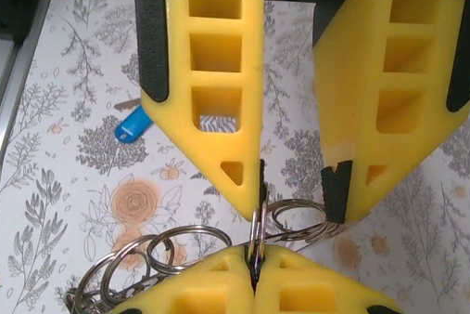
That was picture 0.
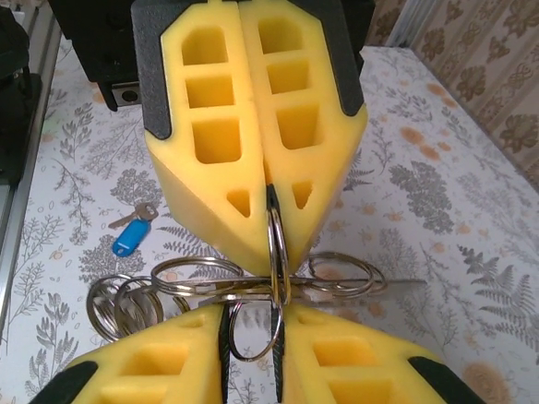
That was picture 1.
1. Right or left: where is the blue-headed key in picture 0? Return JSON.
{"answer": "left"}
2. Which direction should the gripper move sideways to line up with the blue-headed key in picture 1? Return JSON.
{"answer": "left"}
